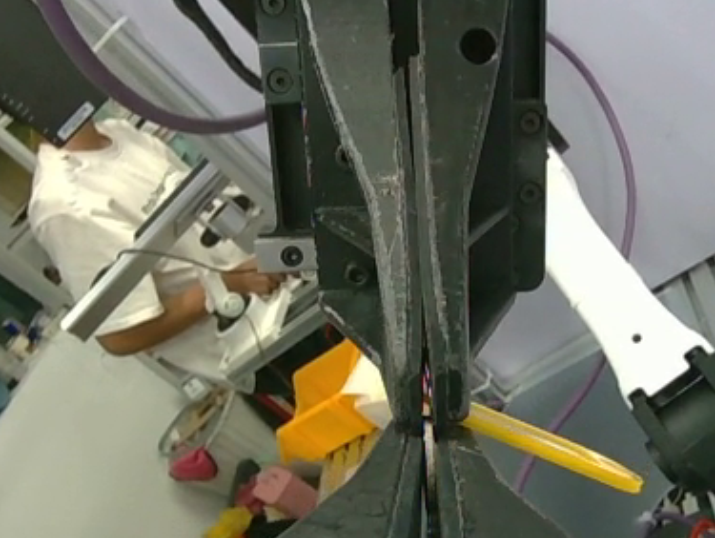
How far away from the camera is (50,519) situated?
2317mm

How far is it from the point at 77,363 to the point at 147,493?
20.61 inches

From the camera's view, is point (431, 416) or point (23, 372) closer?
point (431, 416)

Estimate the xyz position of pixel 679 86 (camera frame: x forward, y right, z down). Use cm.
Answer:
(64.6, 28.3, -16.0)

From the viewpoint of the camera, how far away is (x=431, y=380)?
127 mm

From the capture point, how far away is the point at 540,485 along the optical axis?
0.704 metres

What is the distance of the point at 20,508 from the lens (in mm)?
2276

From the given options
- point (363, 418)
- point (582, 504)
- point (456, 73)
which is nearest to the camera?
point (456, 73)

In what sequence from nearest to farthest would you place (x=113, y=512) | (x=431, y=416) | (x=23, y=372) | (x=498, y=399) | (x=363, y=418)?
1. (x=431, y=416)
2. (x=498, y=399)
3. (x=363, y=418)
4. (x=113, y=512)
5. (x=23, y=372)

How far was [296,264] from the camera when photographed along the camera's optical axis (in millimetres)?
208

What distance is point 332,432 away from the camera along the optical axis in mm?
1004

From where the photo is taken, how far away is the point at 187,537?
2.615 metres

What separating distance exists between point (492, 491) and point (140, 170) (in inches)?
62.67

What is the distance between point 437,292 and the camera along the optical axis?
0.441 ft

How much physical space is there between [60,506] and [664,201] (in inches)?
86.58

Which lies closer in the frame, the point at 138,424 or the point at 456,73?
the point at 456,73

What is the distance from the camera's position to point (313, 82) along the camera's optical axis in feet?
0.598

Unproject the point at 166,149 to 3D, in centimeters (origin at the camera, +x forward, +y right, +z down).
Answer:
(171.5, -40.8, -25.4)

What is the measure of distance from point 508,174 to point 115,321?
139.6 cm

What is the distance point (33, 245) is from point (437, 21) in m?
3.024

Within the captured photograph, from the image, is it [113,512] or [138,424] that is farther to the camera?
[138,424]

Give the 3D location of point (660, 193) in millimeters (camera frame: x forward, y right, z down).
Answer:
(705, 292, -73)

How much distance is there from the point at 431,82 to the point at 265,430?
2.754 metres
